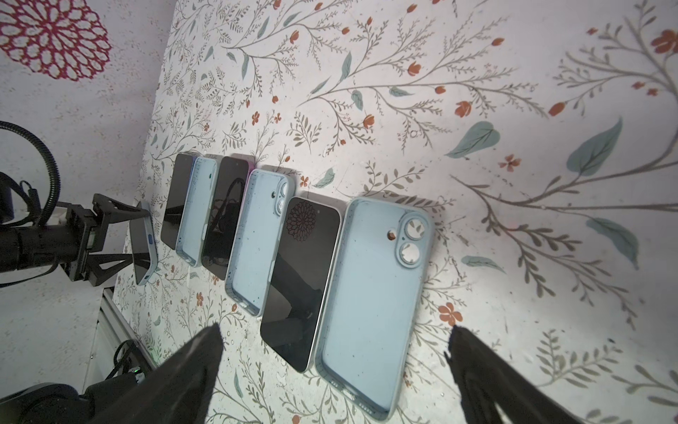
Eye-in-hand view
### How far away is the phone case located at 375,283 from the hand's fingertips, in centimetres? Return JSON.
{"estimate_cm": 10.6}

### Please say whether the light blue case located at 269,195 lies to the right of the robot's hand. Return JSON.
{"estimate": false}

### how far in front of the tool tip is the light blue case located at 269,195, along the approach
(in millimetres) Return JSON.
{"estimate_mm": 194}

